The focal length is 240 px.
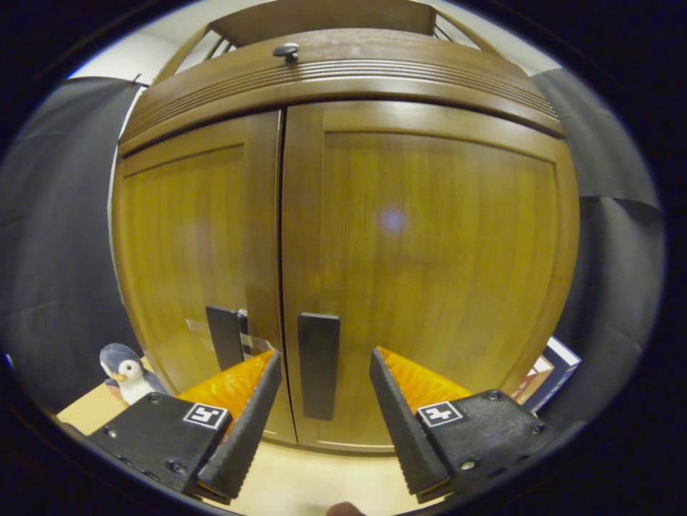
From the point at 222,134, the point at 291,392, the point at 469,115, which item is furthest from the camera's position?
the point at 291,392

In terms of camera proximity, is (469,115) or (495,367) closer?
(469,115)

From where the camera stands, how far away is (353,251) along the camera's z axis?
16.2cm

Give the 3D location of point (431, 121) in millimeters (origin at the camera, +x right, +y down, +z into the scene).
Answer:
(68, -114, 132)

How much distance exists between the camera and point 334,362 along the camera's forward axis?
15.4 cm

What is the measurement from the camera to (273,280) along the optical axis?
0.176m

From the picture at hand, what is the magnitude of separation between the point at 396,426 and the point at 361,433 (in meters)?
0.211

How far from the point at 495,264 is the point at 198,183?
10.25 inches

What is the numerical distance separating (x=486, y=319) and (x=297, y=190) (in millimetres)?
189

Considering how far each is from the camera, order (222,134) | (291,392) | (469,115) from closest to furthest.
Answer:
(469,115) → (222,134) → (291,392)

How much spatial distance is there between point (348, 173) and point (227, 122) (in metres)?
0.128

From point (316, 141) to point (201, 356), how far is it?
287mm

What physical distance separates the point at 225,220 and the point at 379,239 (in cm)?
12.7

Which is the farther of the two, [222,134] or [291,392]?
[291,392]

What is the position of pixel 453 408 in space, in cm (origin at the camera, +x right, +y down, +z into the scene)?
(4.6, 6.6, 6.4)

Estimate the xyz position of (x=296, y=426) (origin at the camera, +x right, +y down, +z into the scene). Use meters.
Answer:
(-0.053, 0.247, 0.214)

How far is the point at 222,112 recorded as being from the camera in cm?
14.8

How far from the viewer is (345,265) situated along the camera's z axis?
164mm

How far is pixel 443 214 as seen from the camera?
147 millimetres

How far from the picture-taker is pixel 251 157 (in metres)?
0.157

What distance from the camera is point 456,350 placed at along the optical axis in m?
0.165

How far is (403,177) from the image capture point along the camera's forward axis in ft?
0.479
